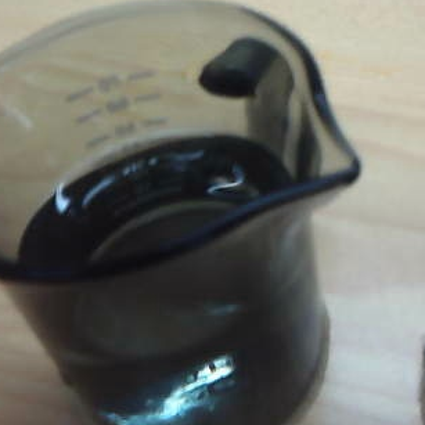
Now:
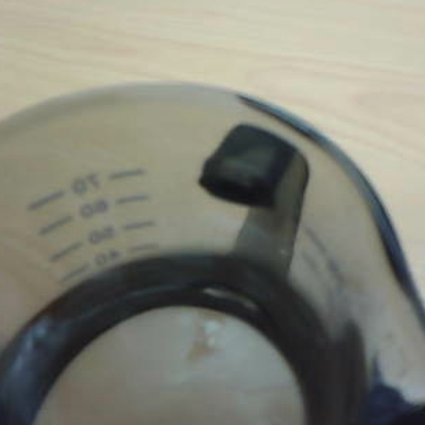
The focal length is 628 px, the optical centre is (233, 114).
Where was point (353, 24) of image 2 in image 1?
out of view
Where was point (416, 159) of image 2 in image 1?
out of view
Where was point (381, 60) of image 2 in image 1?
out of view
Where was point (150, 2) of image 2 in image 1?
out of view
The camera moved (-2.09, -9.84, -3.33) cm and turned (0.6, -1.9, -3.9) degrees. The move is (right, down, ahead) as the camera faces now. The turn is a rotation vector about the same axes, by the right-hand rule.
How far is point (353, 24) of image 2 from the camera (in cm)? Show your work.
In image 1: out of view, so can't triangulate
Depth by eye ~ 40.3 cm
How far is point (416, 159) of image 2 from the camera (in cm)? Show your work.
In image 1: out of view, so can't triangulate
Depth by eye ~ 30.4 cm
